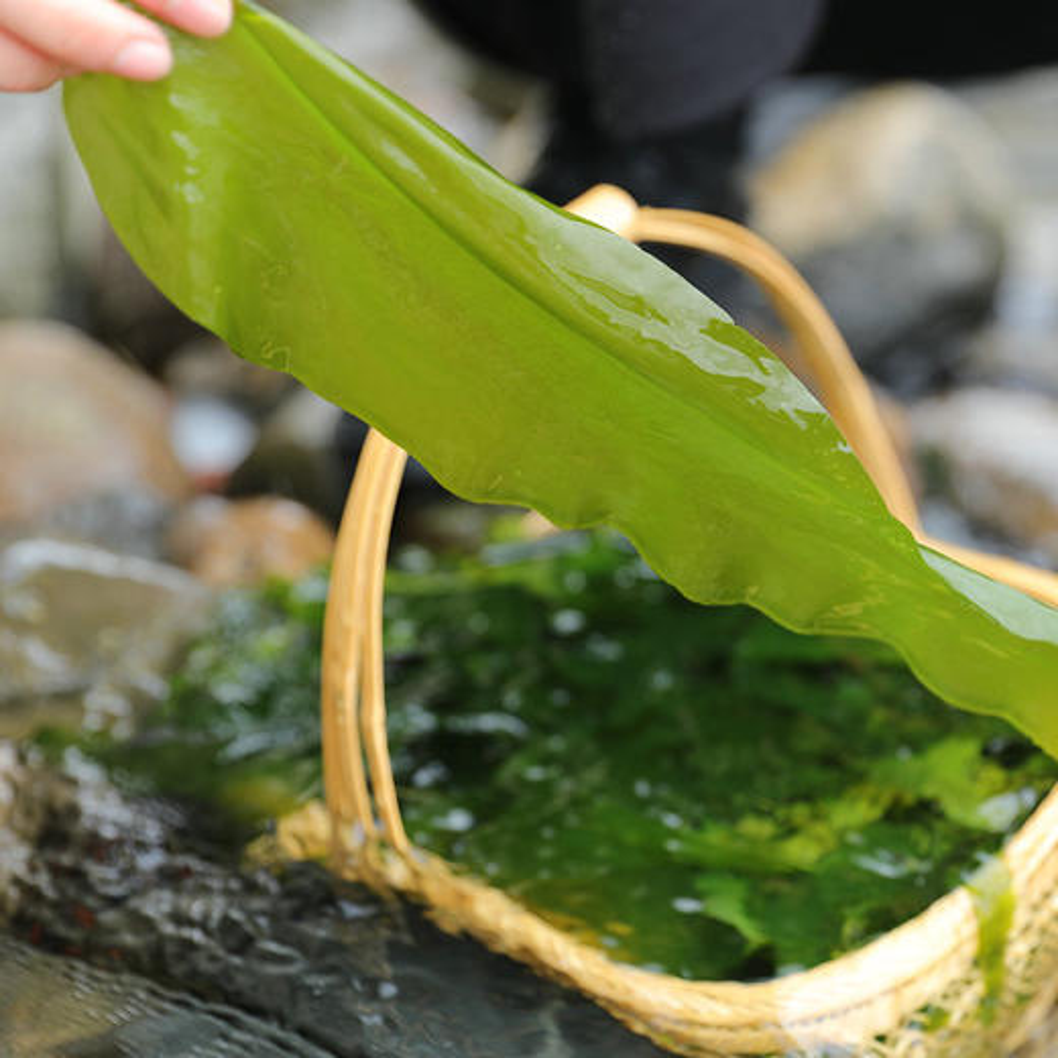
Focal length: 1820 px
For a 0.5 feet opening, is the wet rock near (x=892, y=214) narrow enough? No.
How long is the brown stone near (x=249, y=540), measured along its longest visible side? 0.3 feet.
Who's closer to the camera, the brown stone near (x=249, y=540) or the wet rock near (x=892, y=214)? The brown stone.
